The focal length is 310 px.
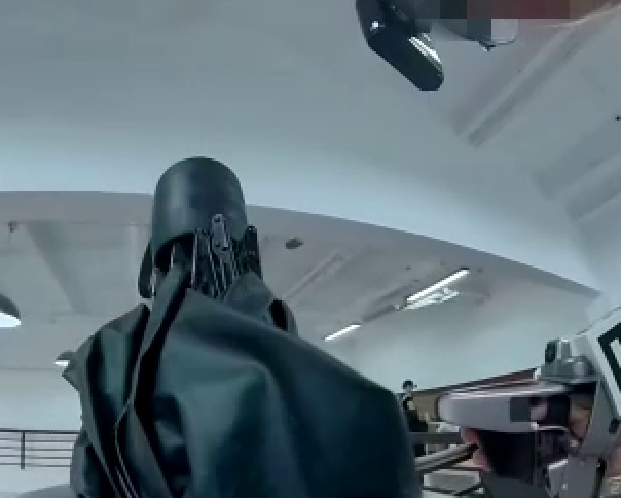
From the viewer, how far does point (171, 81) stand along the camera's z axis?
65.52 inches

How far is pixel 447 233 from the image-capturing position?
2163mm

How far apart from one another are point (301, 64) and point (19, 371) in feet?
24.442

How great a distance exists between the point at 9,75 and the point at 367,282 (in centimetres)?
596.6

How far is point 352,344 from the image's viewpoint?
8544 millimetres

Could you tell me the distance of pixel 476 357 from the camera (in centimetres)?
626.9

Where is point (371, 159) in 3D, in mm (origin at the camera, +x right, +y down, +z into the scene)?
(394, -570, 2110)

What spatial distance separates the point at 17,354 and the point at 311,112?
7107 mm

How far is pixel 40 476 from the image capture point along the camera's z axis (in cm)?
345.4

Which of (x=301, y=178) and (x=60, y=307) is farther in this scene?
(x=60, y=307)

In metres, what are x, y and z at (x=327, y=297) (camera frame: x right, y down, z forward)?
(0.377, 0.978, 6.562)

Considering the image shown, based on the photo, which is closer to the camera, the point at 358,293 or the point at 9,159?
the point at 9,159

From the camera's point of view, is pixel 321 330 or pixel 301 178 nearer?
pixel 301 178

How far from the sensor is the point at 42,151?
1082 mm

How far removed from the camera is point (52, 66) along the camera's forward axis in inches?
53.79

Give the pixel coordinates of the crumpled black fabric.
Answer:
[243, 466]

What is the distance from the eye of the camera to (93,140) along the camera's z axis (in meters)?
1.231

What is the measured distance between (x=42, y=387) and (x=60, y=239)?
12.965 ft
